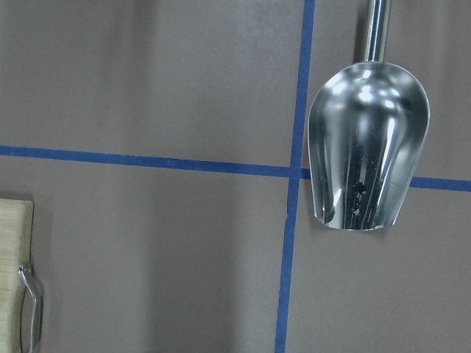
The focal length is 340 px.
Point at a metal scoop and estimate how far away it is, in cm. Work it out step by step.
Pixel: (369, 117)
Edge pixels: (368, 27), (368, 229)
Size in pixels = 229 - 27 = 202 px
Physical size: about 17.0 cm
Depth = focal length * physical size / size in pixels = 340 * 17.0 / 202 = 28.6 cm
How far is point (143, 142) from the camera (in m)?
0.338
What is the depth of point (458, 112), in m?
0.313
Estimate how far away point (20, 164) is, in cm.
34.9
